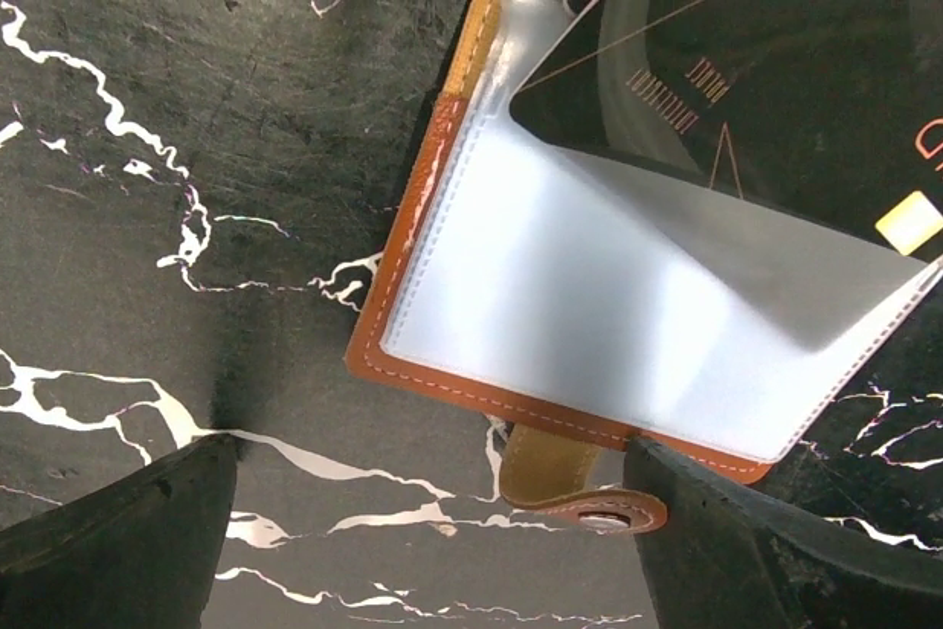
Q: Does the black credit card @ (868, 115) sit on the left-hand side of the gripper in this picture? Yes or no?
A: No
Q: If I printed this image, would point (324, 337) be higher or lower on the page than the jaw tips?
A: Higher
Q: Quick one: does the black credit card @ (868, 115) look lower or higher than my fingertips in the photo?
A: Higher
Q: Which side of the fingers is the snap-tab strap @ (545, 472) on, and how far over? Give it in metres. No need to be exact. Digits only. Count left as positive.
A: -0.03
